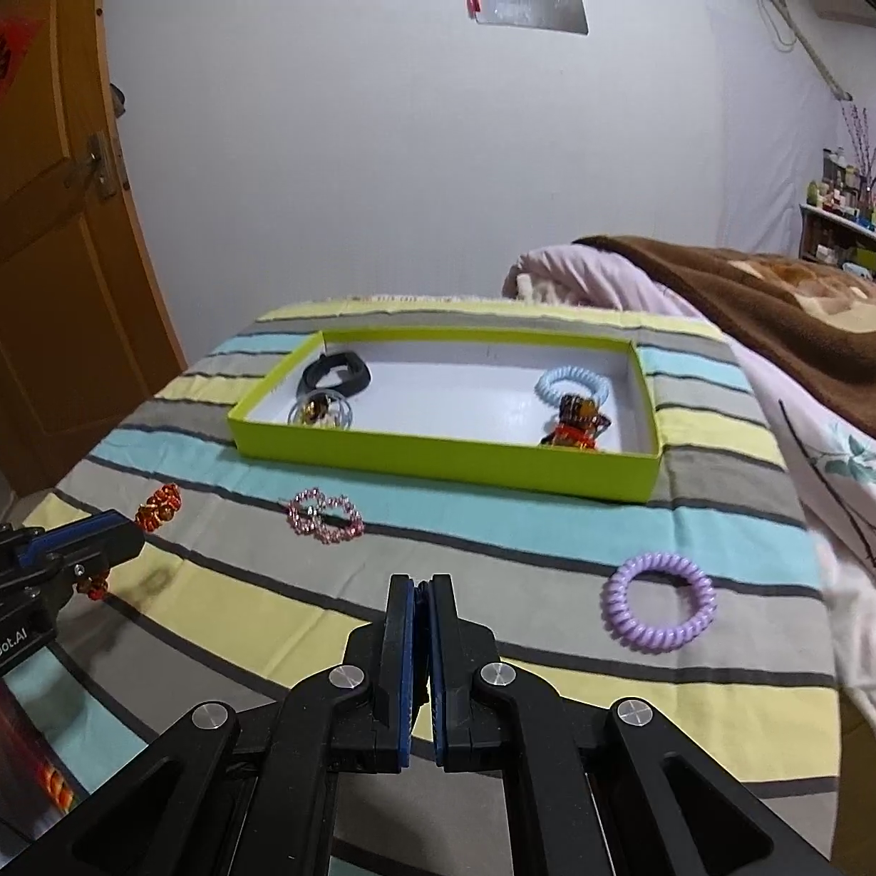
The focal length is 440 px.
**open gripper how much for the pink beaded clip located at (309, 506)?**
Probably around 2.5 cm.

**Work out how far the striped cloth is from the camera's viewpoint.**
The striped cloth sits about 20.6 cm away.

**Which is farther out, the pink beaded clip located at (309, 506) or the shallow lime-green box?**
The more distant is the shallow lime-green box.

